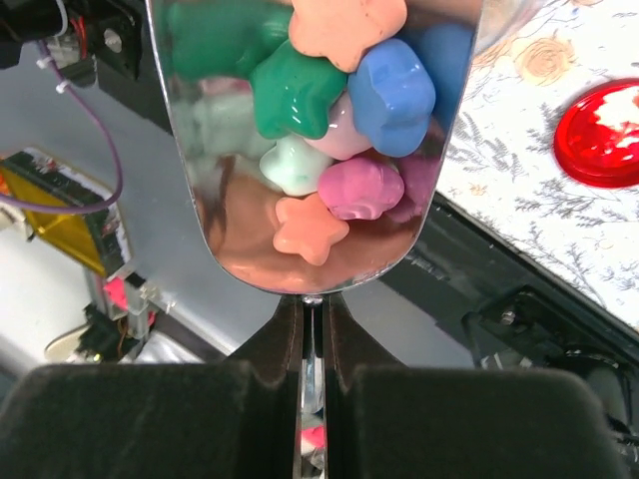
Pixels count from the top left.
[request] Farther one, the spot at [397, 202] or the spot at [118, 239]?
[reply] spot at [118, 239]
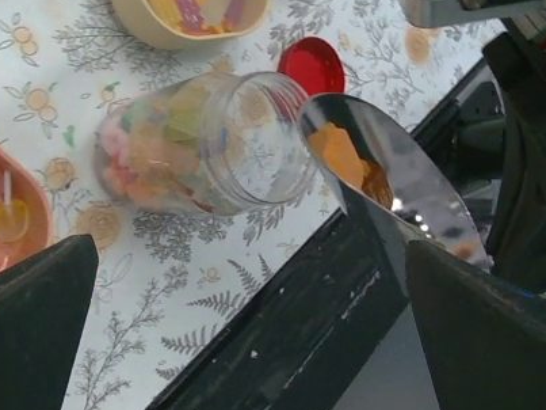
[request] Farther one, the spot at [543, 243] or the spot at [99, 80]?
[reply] spot at [99, 80]
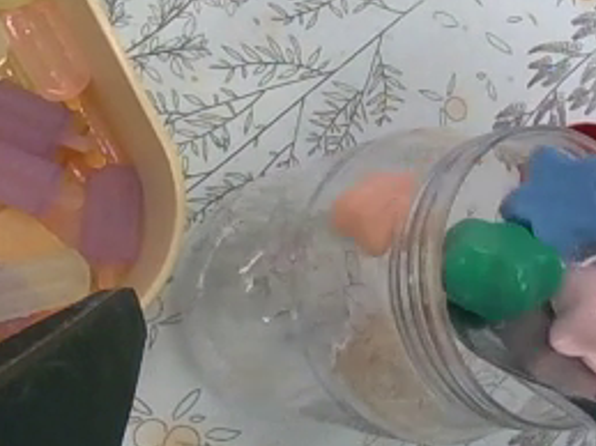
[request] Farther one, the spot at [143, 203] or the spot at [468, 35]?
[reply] spot at [468, 35]
